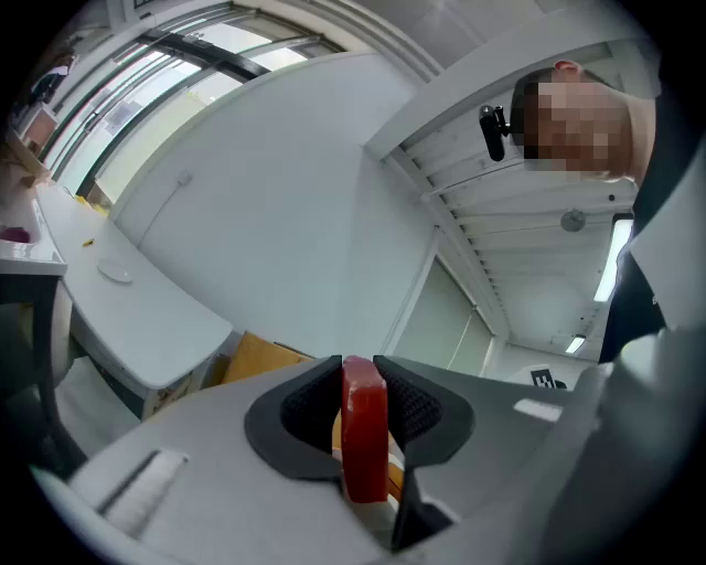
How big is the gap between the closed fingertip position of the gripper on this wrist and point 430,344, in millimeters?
2400

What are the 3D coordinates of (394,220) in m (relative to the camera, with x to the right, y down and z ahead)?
(0.349, -0.526, 1.497)

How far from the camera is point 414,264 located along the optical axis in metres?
1.639

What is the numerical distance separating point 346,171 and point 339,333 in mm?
1304

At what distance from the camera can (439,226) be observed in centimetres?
183.8

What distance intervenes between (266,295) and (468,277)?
2.646 m

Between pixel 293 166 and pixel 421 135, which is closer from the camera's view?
pixel 293 166

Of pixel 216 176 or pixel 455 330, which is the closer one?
pixel 216 176

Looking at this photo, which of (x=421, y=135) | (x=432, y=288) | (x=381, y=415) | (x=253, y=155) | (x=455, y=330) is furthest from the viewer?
(x=455, y=330)

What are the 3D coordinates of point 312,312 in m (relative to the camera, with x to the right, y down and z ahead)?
(-0.308, 0.255, 1.129)

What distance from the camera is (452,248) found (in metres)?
2.003

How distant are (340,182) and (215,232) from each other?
951mm

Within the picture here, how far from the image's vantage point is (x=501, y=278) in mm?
2249

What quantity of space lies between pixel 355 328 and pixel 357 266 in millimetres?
497

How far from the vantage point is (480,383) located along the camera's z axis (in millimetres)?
60

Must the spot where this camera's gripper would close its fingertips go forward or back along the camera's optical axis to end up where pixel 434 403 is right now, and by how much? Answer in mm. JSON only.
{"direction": "back", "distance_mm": 53}

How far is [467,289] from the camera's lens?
2484 millimetres

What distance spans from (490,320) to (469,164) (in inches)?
129.32

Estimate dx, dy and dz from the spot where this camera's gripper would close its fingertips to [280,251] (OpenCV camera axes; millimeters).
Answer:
(-500, -218, 908)

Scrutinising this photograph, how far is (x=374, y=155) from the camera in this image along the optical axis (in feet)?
4.411

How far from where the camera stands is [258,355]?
839 millimetres

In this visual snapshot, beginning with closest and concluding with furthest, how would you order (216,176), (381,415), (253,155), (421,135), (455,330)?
(381,415), (216,176), (253,155), (421,135), (455,330)

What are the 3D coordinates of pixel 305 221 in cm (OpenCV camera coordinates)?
(-35.7, -38.1, 109.2)

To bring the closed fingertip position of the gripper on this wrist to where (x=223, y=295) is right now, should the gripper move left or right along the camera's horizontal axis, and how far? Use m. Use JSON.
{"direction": "left", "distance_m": 0.806}

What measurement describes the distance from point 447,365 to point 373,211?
265.9 centimetres

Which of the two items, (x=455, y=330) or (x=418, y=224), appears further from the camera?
(x=455, y=330)

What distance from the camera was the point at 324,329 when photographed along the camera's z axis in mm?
1176
